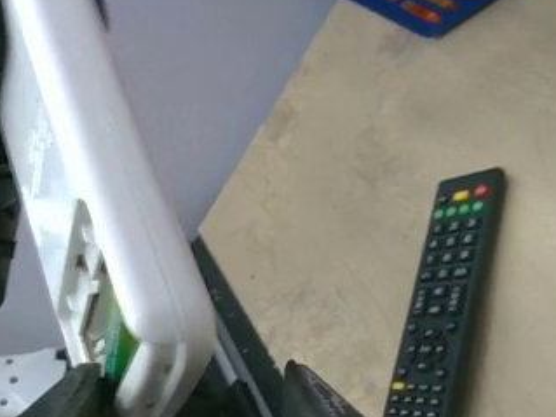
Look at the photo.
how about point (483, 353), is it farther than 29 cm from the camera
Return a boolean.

true

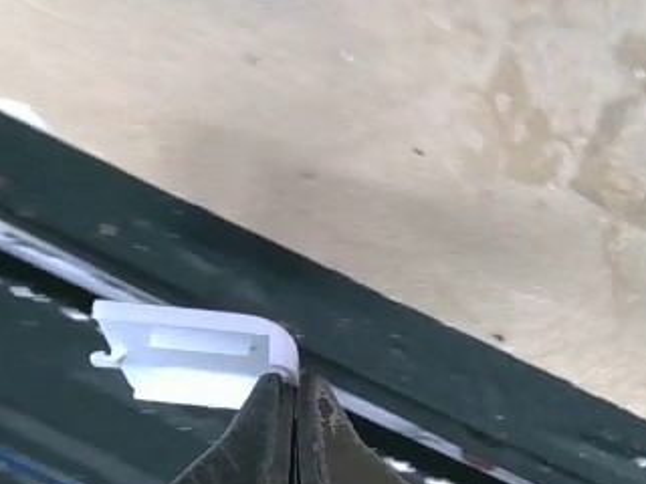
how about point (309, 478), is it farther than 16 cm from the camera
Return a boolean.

false

